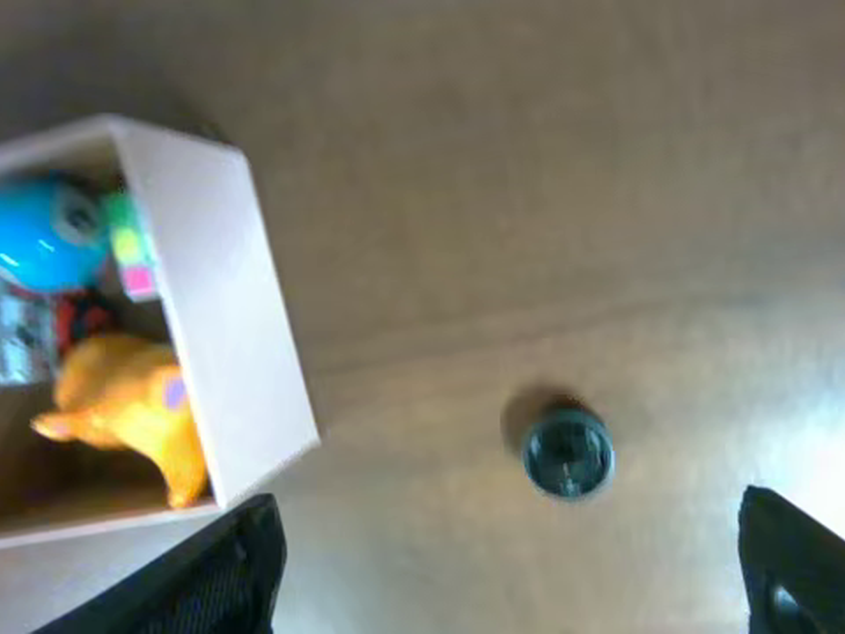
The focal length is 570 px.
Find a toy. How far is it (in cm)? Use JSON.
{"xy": [36, 228], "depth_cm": 28.0}
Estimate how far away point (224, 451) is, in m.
0.276
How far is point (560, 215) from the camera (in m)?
0.333
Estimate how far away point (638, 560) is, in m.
0.350
